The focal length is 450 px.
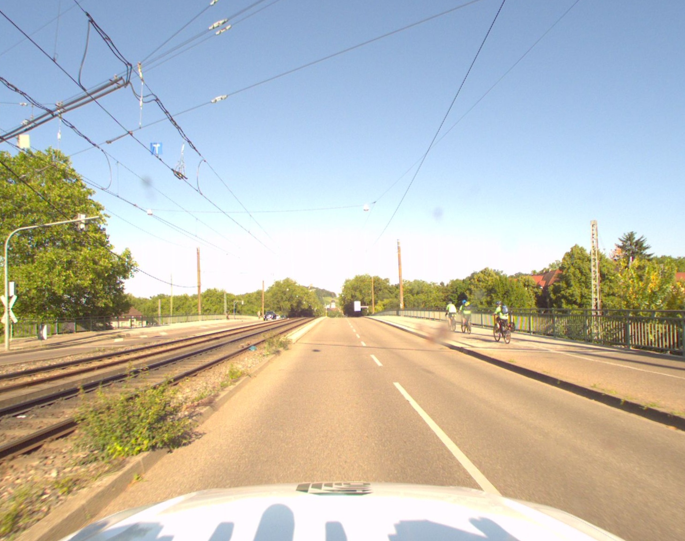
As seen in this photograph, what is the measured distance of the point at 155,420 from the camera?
15.3 ft

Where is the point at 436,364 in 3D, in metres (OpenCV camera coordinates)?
(2.61, 2.62, 12.65)

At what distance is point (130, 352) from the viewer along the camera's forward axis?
1703cm

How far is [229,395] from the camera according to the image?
7936mm

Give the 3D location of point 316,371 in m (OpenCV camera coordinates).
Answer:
(-0.69, 2.58, 11.52)

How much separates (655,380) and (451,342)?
31.5ft

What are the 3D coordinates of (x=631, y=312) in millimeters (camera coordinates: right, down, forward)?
(8950, 1327, 14368)

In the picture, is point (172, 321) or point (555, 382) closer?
point (555, 382)

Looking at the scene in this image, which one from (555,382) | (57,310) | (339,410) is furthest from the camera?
(57,310)

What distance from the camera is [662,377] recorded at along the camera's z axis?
8971mm

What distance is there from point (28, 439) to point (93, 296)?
3619cm

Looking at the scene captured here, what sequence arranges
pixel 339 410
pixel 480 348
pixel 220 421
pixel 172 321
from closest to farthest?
pixel 220 421 < pixel 339 410 < pixel 480 348 < pixel 172 321

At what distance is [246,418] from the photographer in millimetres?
6392

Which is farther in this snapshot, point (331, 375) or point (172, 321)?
point (172, 321)

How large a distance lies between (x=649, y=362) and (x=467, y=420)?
750 cm

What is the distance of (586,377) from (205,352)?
12.7m

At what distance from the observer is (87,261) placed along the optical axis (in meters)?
32.9

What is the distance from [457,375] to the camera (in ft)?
35.1

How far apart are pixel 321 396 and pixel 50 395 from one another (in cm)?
476

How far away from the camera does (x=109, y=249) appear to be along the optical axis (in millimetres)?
34346

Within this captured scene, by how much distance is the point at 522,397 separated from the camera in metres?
7.93

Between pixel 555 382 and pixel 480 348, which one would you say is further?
pixel 480 348

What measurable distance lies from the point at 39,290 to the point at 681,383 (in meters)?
40.3
